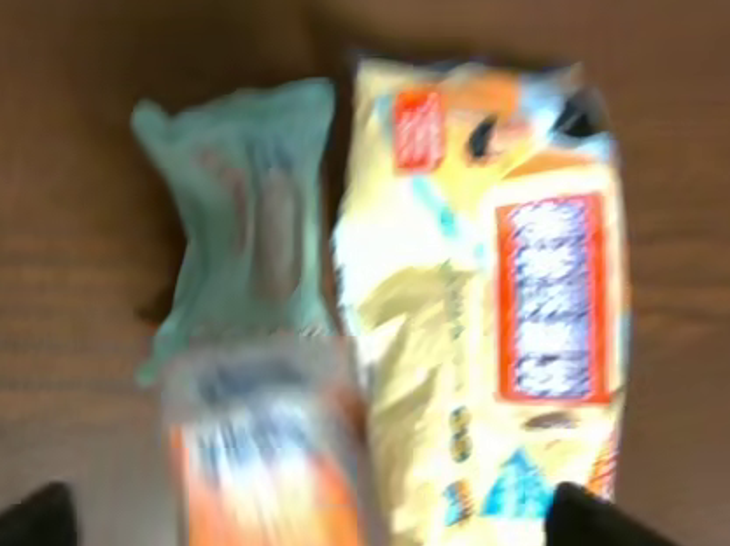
what sideways move puts the gripper in line with the teal packet @ [237, 149]? -> left by 0.024 m
Project the fingertip-to-teal packet @ [237, 149] vector onto the approach axis: how long is it? -> 0.132 m
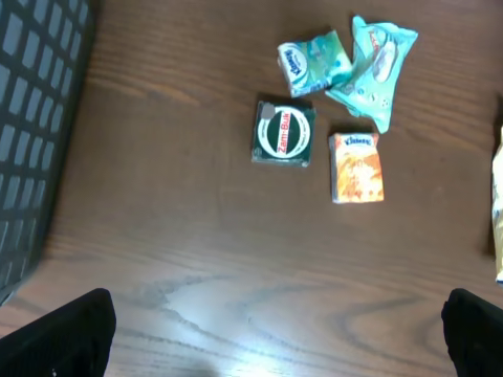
what sideways move puts the gripper in line with the orange pack @ [355, 161]? -> right by 0.083 m
Project the fingertip-to-orange pack @ [355, 161] vector onto the approach axis: how long is it? -> 0.262 m
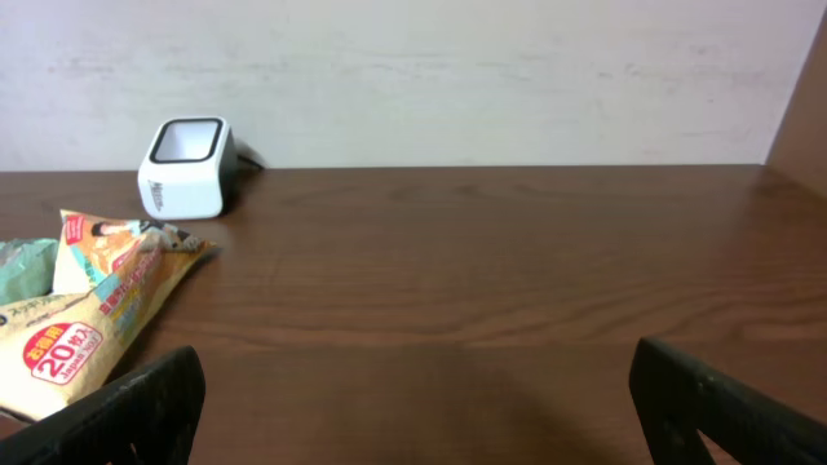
what sideways move puts the gripper in line with the large yellow snack bag @ [70, 330]? -> left by 0.217 m
Project the fingertip-to-large yellow snack bag @ [70, 330] vector onto the approach axis: how long is it? -> 0.140 m
